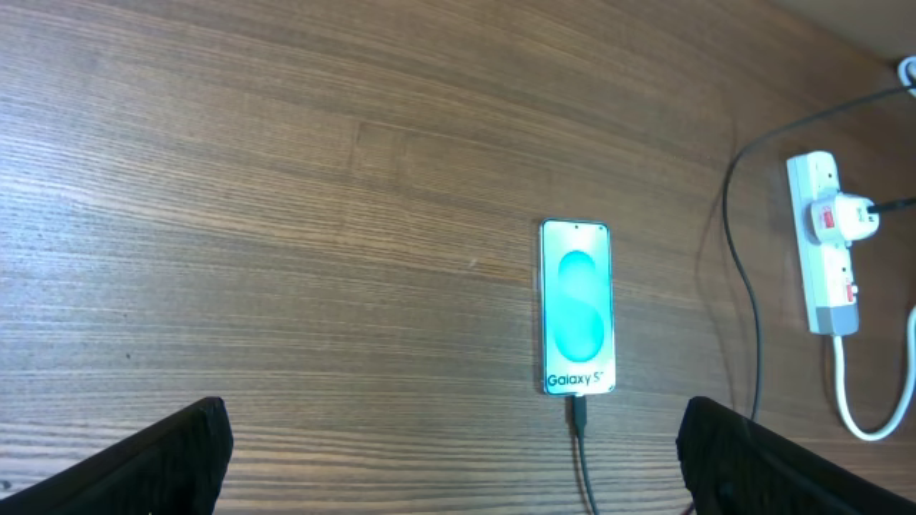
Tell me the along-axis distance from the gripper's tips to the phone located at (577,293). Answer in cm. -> 27 centimeters.
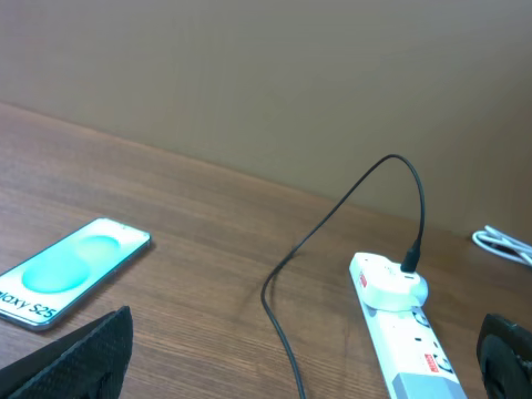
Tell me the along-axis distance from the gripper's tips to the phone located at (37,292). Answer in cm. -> 16 centimeters.
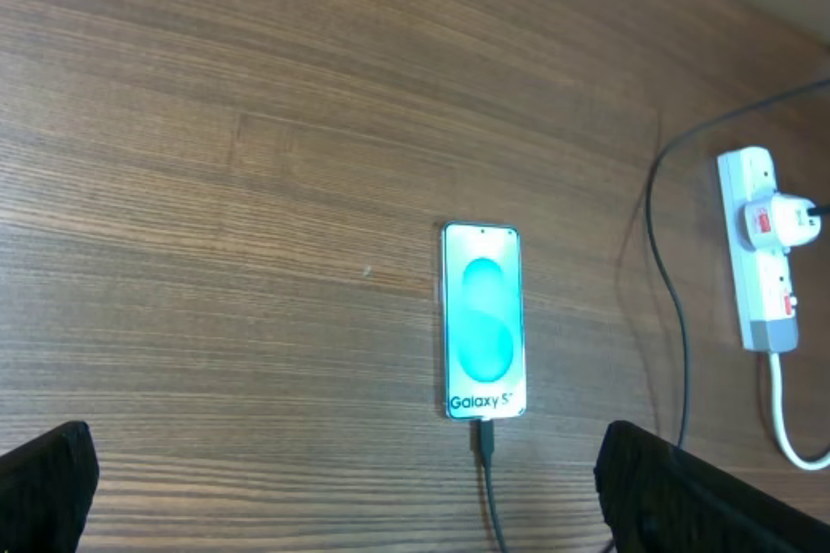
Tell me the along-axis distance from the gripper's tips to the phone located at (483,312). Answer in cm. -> 27 centimeters.
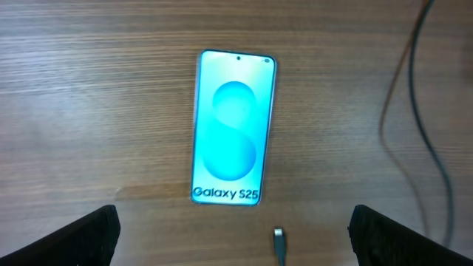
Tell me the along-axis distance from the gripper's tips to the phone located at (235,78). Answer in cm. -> 15 centimeters.
